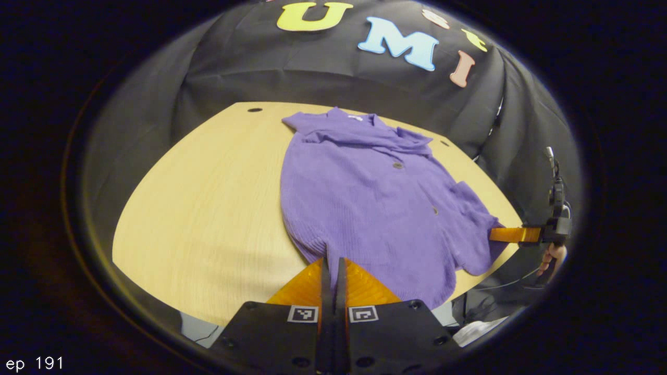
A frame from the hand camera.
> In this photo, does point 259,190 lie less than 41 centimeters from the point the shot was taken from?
Yes.
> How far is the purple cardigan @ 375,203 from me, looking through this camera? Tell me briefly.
The camera sees the purple cardigan @ 375,203 at a depth of 25.6 centimeters.
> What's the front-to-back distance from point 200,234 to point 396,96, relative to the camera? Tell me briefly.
Depth-wise, point 396,96 exceeds point 200,234 by 47.5 centimeters.
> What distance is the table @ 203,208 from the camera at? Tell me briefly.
The table @ 203,208 appears at a camera distance of 20.2 centimeters.
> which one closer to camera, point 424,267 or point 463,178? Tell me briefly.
In the depth comparison of point 424,267 and point 463,178, the closer one is point 424,267.
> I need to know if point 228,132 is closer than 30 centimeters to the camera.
No.
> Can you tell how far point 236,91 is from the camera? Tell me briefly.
Measured from the camera, point 236,91 is 59.8 centimeters away.
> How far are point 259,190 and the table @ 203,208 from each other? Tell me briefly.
Point 259,190 and the table @ 203,208 sit about 10.2 centimeters from each other.
